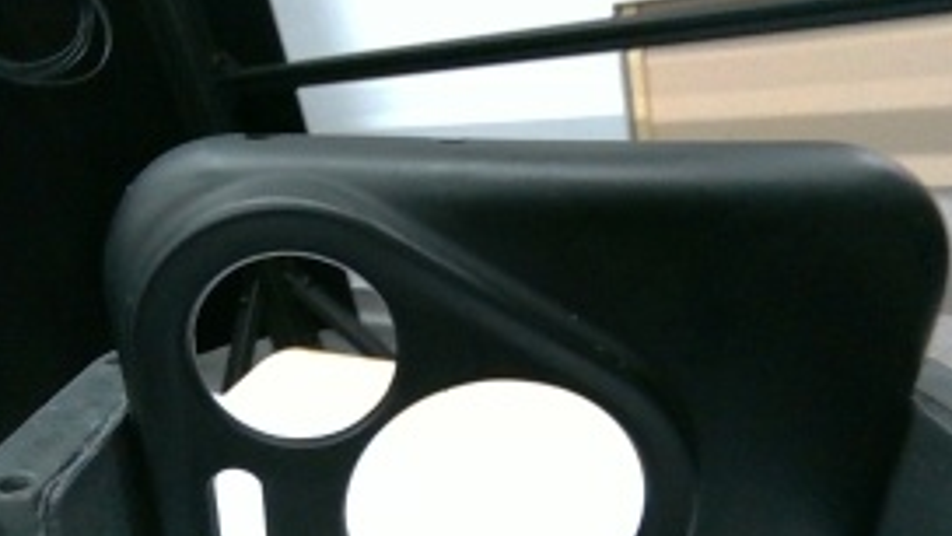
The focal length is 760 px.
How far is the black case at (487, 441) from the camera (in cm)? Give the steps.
True size: about 7.6 cm
Edges: (145, 441), (901, 441)
Size in the image = 901 - 145 = 756 px
Depth = focal length * true size / size in the image = 760 * 7.6 / 756 = 7.6 cm
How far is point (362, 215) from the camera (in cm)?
6.8
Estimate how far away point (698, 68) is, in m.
1.31
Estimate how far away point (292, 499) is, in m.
0.08
